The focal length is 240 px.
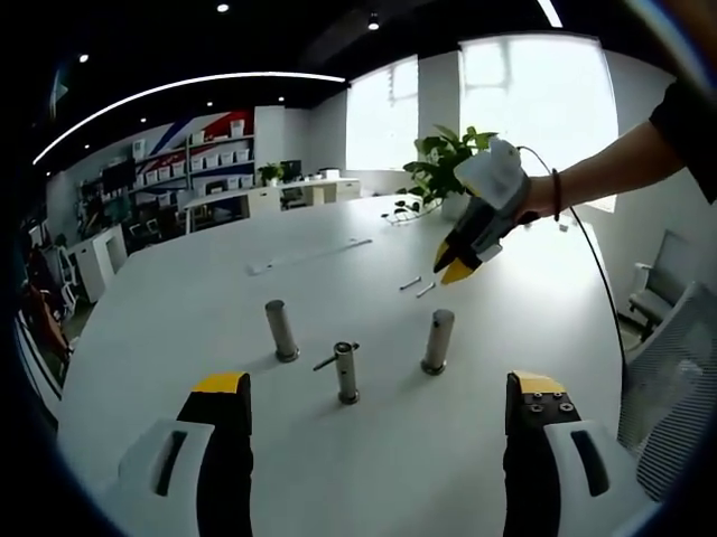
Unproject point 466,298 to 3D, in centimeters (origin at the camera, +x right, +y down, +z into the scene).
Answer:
(14.0, 3.9, 33.6)

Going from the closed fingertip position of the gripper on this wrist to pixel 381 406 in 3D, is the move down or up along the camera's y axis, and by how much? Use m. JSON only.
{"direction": "down", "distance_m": 0.055}

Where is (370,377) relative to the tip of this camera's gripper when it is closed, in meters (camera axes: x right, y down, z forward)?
(-0.007, 0.041, 0.093)

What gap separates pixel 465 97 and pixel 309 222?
2.516 metres

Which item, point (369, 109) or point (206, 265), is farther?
point (369, 109)

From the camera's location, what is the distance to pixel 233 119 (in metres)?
3.632

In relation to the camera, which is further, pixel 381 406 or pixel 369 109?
pixel 369 109

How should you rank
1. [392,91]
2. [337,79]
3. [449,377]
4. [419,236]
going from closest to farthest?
[449,377] < [419,236] < [392,91] < [337,79]

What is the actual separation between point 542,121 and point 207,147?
541.3 cm

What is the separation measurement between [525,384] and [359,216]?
2.650 feet

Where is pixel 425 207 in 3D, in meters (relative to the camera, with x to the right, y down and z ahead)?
(0.218, -0.274, 0.962)

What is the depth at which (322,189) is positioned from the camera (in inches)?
131.67

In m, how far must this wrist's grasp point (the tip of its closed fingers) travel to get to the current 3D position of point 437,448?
0.090

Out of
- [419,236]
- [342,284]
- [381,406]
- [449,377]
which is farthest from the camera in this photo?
[419,236]

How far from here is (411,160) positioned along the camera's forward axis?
2.961 metres

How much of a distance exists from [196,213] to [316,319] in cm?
441.4

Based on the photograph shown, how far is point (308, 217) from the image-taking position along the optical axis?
836 mm

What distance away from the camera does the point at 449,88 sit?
202.8cm

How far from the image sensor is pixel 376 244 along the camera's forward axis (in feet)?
1.812

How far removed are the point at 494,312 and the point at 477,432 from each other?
19.1 cm

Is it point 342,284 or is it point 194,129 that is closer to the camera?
point 342,284

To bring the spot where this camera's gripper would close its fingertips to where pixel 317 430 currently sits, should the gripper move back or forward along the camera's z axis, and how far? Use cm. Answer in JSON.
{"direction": "forward", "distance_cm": 3.8}

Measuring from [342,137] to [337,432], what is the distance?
4676mm

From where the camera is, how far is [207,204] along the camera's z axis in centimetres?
342.0

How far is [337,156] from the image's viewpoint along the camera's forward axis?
417.6 centimetres

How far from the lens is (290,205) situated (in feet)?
12.886

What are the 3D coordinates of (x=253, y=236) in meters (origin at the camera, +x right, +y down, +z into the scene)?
(-0.354, -0.106, 0.634)
